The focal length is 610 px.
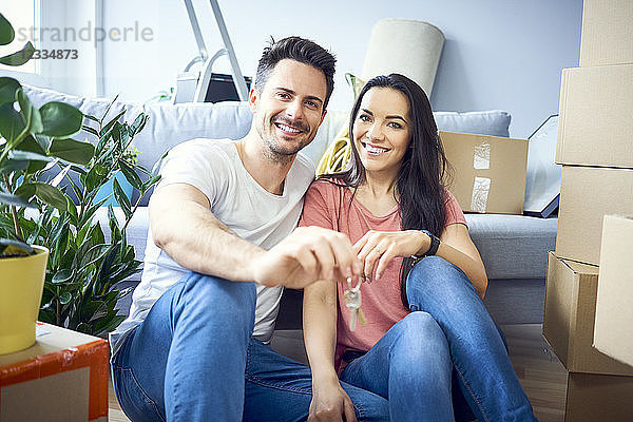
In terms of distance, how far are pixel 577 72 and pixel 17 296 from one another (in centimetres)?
120

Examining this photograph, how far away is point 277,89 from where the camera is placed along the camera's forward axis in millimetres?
1363

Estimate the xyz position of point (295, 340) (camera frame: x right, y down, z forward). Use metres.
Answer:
(-0.07, 0.47, 2.20)

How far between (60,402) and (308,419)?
437 mm

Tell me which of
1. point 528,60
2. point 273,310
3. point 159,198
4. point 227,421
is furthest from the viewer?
point 528,60

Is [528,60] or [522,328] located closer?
[522,328]

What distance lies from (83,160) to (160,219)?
23 centimetres

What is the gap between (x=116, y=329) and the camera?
1.23 metres

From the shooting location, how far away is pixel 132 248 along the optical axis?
50.9 inches

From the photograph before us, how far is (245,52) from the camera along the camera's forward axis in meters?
3.79

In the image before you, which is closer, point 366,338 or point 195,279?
point 195,279

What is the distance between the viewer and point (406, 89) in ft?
4.73

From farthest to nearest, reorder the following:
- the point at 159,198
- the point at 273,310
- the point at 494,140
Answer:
the point at 494,140
the point at 273,310
the point at 159,198

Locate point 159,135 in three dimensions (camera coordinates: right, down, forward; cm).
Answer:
(-59, -28, 227)

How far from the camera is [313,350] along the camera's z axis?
114cm

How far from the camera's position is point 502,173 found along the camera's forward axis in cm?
209

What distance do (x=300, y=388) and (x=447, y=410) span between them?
0.28 meters

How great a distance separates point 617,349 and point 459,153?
44.7 inches

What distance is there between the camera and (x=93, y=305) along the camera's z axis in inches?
47.1

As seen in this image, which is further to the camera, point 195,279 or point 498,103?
point 498,103

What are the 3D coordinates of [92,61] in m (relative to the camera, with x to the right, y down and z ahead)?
(-1.54, -1.02, 4.15)

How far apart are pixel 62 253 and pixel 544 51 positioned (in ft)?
9.21

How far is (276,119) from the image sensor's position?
1347 mm
